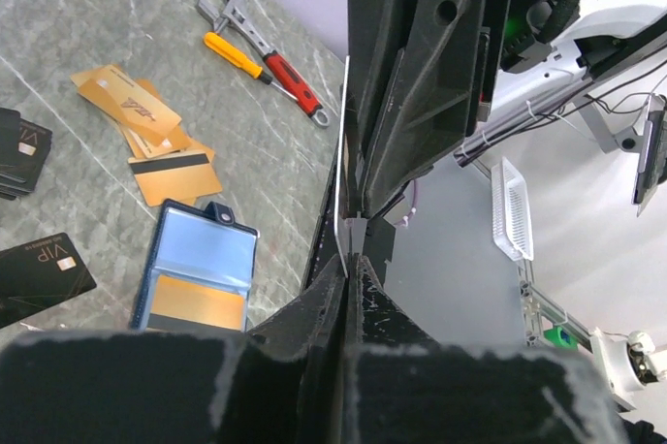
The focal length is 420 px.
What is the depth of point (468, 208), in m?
0.878
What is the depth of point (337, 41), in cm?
78.5
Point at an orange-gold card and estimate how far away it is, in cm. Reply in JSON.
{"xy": [113, 92], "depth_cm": 41.8}
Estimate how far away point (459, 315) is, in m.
0.694
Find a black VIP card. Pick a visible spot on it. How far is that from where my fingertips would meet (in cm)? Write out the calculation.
Where the fingertips would meet: pixel (351, 263), depth: about 14.9 cm
Black VIP card: pixel (31, 276), depth: about 31.5 cm
Ahead = object depth - fingertip depth = 31.5 - 14.9 = 16.6 cm
Right of the fingertips: about -25.0 cm
Down from the fingertips: about 3.0 cm
Distance = sqrt(ahead^2 + right^2 + down^2) = sqrt(16.6^2 + (-25.0)^2 + 3.0^2) = 30.2 cm
